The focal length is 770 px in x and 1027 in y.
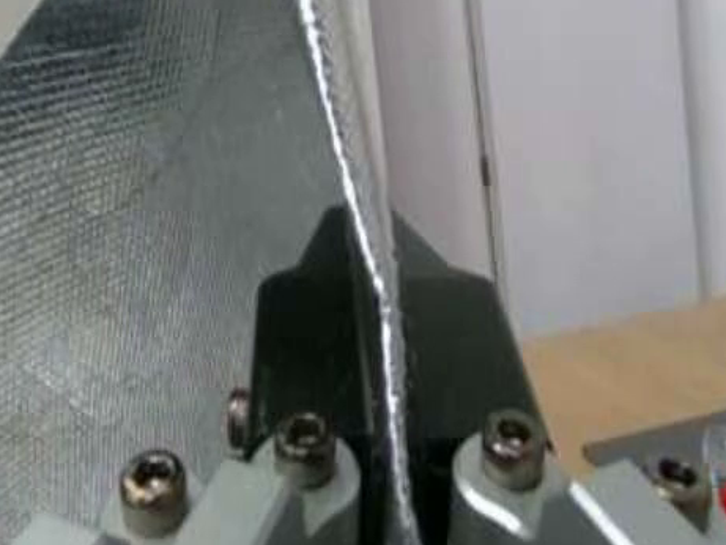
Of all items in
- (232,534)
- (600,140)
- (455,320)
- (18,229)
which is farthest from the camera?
(600,140)

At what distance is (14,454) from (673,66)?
4.847ft

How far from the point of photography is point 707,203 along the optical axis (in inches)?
58.25

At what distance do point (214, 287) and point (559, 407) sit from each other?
2.195 ft

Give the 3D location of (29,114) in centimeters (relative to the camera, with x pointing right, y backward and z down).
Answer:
(-6.5, -14.3, -2.3)

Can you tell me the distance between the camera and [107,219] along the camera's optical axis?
0.155m

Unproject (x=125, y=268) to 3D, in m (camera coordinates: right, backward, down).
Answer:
(-0.051, -0.160, -0.001)

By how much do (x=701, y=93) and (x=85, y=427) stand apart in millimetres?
1480

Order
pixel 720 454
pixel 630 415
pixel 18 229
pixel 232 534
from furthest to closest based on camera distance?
pixel 630 415 → pixel 720 454 → pixel 18 229 → pixel 232 534

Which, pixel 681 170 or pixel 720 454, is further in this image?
pixel 681 170

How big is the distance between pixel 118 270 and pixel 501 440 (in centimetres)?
9.6

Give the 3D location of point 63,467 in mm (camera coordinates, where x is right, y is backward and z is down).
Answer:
(-65, -161, 32)

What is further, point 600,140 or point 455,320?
point 600,140

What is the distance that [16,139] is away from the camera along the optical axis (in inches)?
5.63

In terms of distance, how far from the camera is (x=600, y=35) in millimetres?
1420

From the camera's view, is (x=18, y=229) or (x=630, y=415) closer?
(x=18, y=229)

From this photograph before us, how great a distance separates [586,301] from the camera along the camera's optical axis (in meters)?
1.470

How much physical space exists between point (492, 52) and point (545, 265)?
1.021ft

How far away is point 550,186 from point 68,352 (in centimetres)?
134.6

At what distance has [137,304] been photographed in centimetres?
16.4

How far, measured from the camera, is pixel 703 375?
0.819 m

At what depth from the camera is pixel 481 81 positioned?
1.406 meters

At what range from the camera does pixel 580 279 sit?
1.464 m
